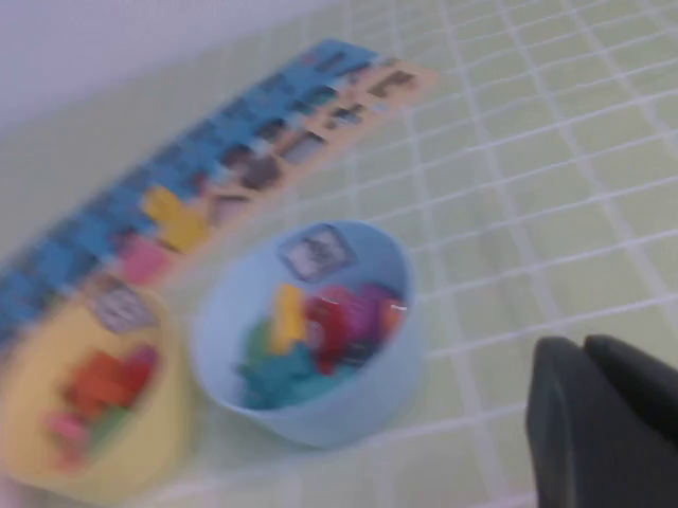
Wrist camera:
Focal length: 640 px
Q1. Which is closer to the camera if you compare point (273,392) and point (568,65)?
A1. Going with point (273,392).

Q2. Let me know the depth of point (29,302).
A2. The depth is 20.0 inches.

Q3. Ranking point (287,404) and point (664,77) by distance from the camera, which comes out farther?
A3. Point (664,77) sits farther back.

Q4. closer one? point (510,165) / point (104,23)
A4. Point (510,165) is closer to the camera.

